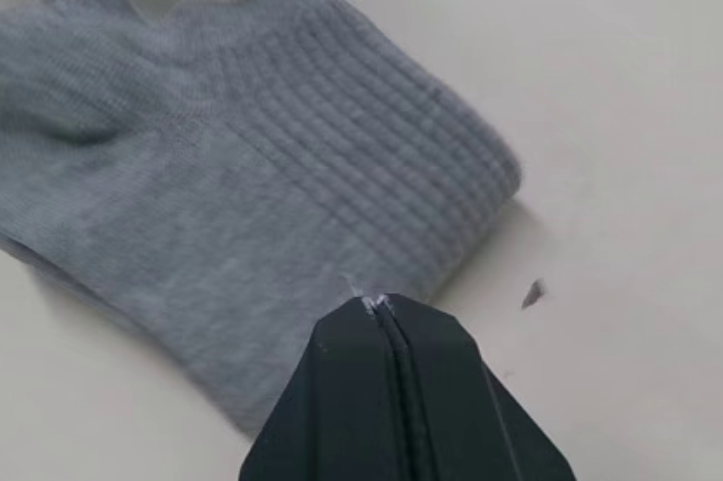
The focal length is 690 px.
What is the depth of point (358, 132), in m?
0.148
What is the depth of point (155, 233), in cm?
14.1
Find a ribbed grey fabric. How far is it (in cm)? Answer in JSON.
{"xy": [219, 167], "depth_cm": 14.8}
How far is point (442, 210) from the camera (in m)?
0.140
